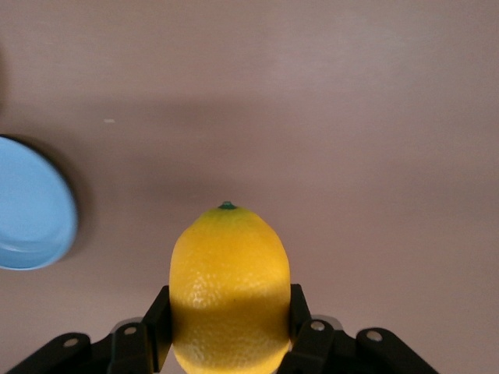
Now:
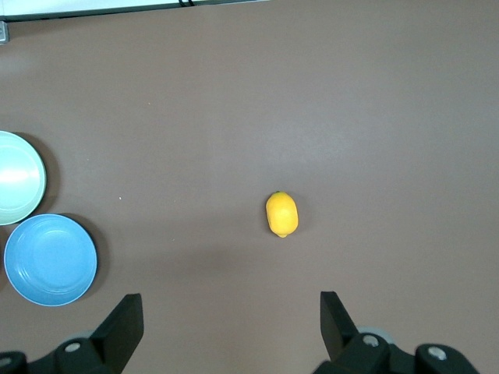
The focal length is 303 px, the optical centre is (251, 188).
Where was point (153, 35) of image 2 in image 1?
out of view
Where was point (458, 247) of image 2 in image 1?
out of view
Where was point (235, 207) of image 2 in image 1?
[299, 159]
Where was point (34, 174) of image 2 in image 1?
out of view
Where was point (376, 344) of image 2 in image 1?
on the gripper
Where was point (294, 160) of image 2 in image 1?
[416, 92]
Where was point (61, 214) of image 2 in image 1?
[14, 137]
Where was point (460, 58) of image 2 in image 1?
out of view
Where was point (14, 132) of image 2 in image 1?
out of view
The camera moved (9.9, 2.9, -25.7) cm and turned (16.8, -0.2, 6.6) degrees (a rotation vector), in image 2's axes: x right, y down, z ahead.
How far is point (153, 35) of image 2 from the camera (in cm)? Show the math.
In image 1: out of view, so can't triangulate
Estimated depth ≈ 62.7 cm
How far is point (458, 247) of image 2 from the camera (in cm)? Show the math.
In image 1: out of view, so can't triangulate
Estimated depth ≈ 63.4 cm
